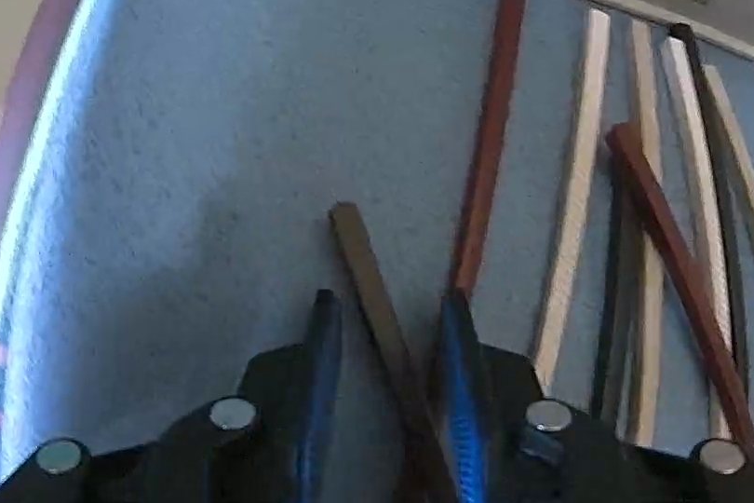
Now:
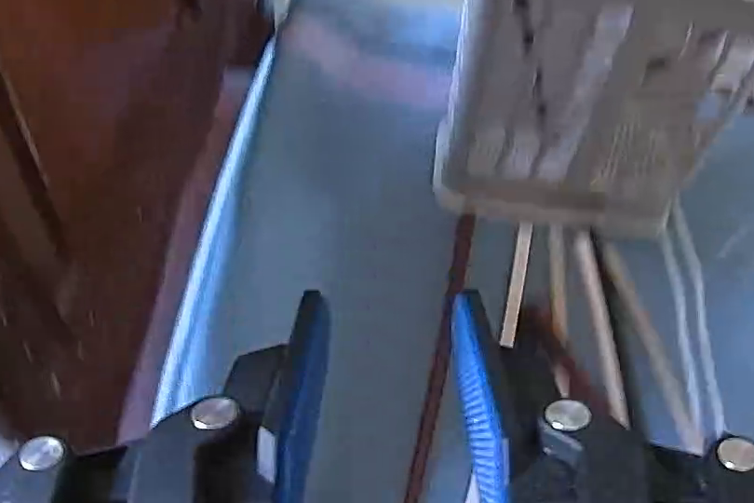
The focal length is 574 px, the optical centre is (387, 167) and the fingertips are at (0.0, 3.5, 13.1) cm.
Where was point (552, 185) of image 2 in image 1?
out of view
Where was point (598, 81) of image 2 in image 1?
out of view
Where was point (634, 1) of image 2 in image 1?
out of view
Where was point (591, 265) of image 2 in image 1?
[687, 78]
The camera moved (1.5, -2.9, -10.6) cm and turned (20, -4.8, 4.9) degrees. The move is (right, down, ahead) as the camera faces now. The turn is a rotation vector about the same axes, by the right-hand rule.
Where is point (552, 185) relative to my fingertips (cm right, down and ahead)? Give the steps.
Same point in image 1: out of view, so can't triangulate
Depth ≈ 28.1 cm
Right of the camera ≈ 8.3 cm
Down from the camera ≈ 0.9 cm
From the fingertips = (right, down, depth) − fingertips = (8.3, 0.9, 28.1) − (0.0, 3.5, 13.1) = (8.3, -2.6, 15.0) cm
If I closed now, would that point be between the fingertips? no
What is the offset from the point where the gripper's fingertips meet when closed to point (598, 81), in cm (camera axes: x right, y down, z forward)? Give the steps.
Same point in image 1: out of view, so can't triangulate
Depth ≈ 22.8 cm
Right of the camera ≈ 8.9 cm
Down from the camera ≈ -3.6 cm
From the fingertips = (right, down, depth) − fingertips = (8.9, -3.6, 22.8) − (0.0, 3.5, 13.1) = (8.9, -7.1, 9.7) cm
If I closed now, would that point be between the fingertips? no
